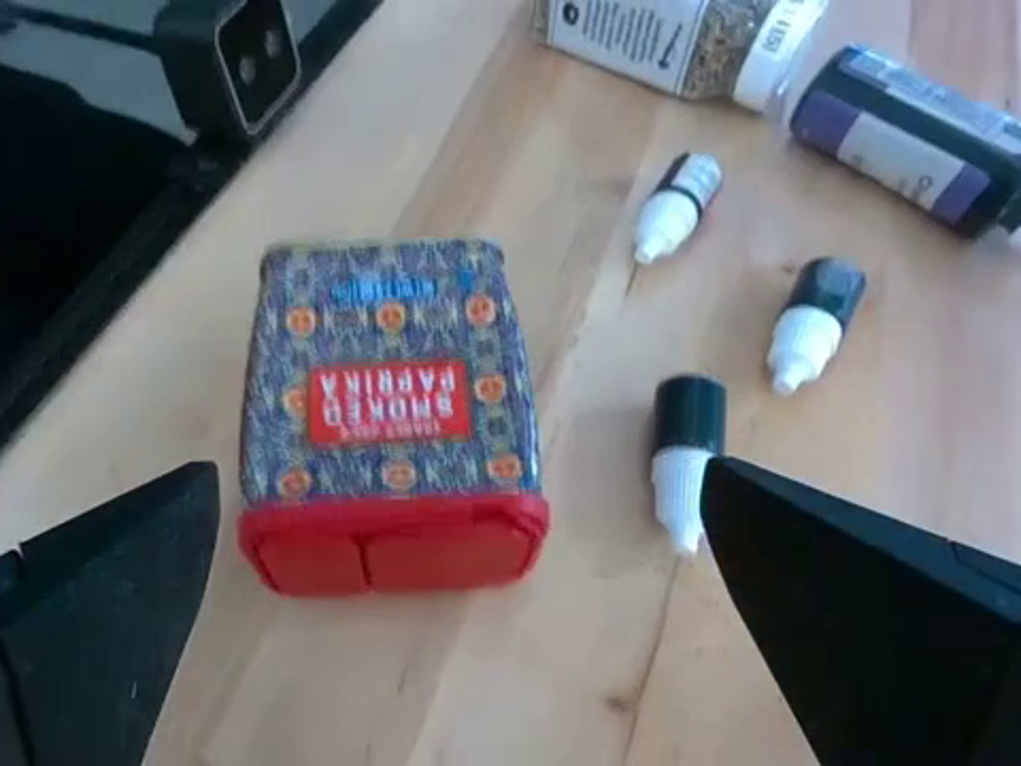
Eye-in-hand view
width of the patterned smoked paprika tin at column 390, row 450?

Around 66 millimetres across.

